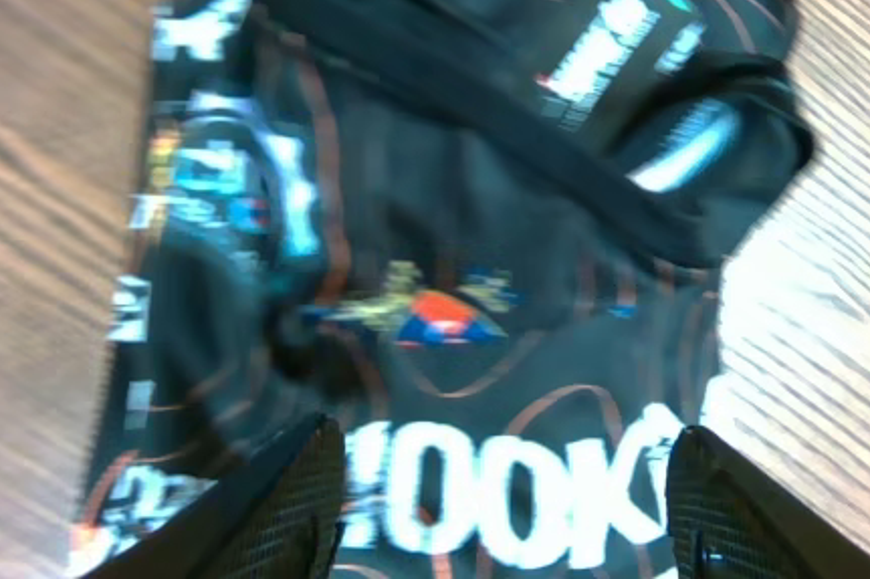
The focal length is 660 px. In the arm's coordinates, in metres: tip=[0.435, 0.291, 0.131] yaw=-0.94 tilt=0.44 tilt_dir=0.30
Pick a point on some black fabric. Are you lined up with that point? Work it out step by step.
Black fabric: pixel (420, 275)
Spot straight below the gripper: (466, 347)
Error right in the picture ≈ -0.011 m
Error up in the picture ≈ 0.017 m
Picture right, in the arm's axes = (cos(yaw), sin(yaw)) = (cos(-0.94), sin(-0.94)) = (0.590, -0.808)
Picture up, in the arm's axes = (-sin(yaw), cos(yaw)) = (0.808, 0.590)
Move = error right × picture right + error up × picture up = -0.011 × (0.590, -0.808) + 0.017 × (0.808, 0.590) = (0.007, 0.019) m
Goal = tip + move = (0.435, 0.291) + (0.007, 0.019) = (0.442, 0.310) m
Distance to move = √(0.007² + 0.019²) = 0.02025 m
Lined up (within 0.02 m)? 0.02025 ≥ 0.02, so no
